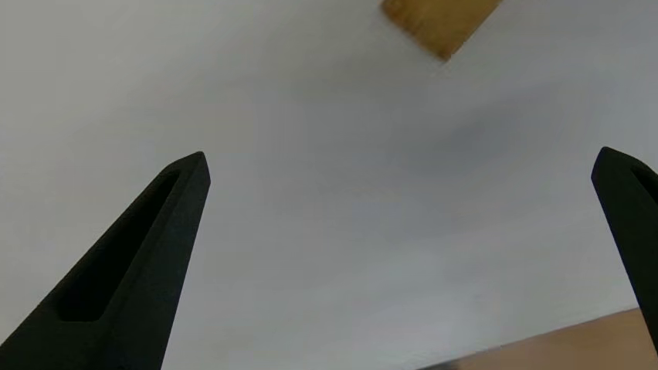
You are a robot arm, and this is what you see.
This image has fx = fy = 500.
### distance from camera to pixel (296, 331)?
32.8 cm

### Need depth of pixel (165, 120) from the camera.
26.3 cm

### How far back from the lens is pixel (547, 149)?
26.9 cm

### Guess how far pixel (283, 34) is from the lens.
24.2 cm

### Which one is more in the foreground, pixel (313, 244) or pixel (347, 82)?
Pixel (347, 82)

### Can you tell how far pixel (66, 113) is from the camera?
26.1 cm

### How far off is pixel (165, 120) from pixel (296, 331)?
15.8 cm

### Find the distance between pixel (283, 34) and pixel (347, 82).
3.9 cm

